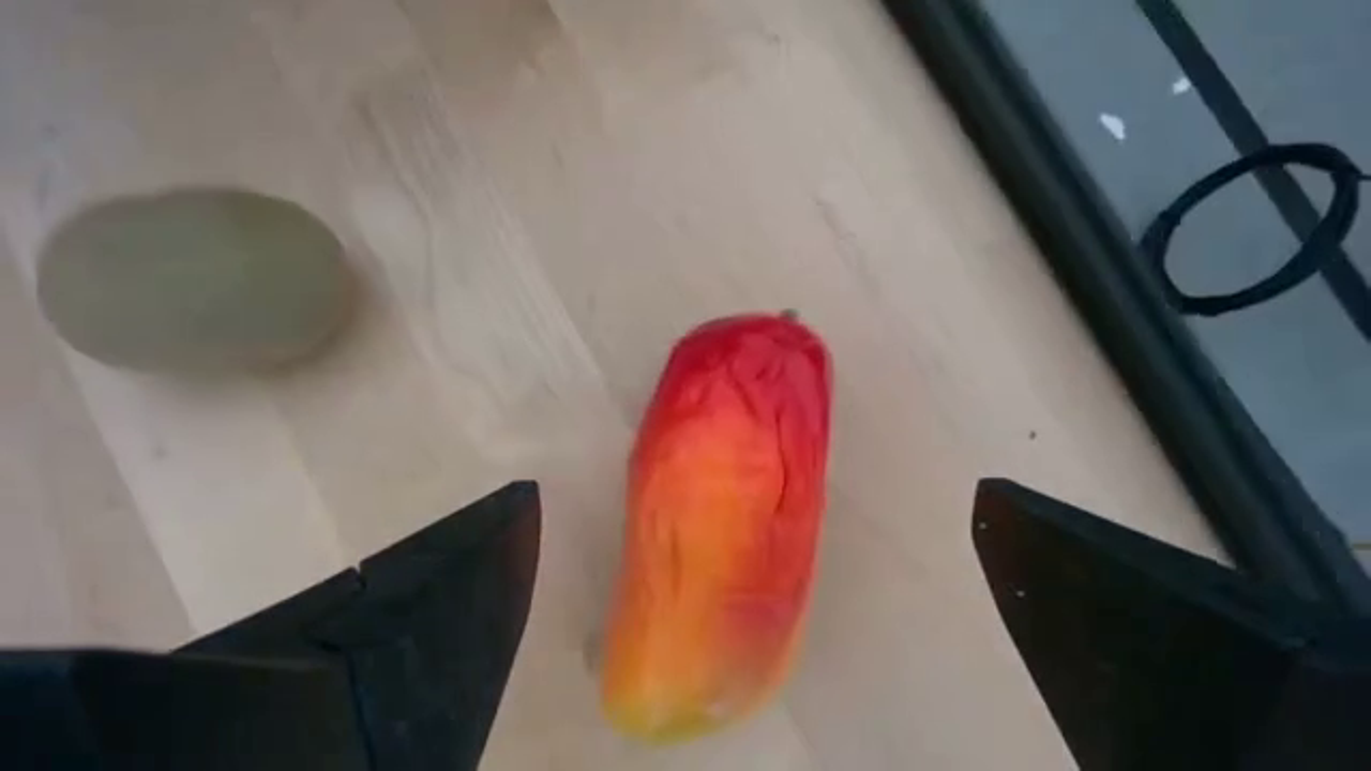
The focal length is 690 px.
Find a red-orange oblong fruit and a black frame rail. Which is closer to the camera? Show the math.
Red-orange oblong fruit: pixel (725, 515), depth ~ 16.9 cm
Black frame rail: pixel (1115, 279), depth ~ 23.5 cm
Depths: 16.9 < 23.5
Answer: red-orange oblong fruit
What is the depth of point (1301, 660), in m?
0.056
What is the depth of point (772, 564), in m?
0.170
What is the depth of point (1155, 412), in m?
0.237
